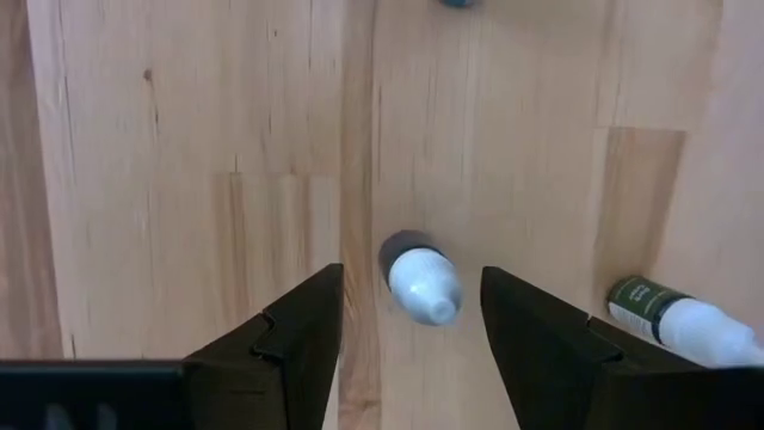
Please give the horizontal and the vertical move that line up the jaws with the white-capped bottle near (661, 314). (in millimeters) Right by 77 mm, down by 14 mm.
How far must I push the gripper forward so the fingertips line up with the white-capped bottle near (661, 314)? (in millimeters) 6 mm.
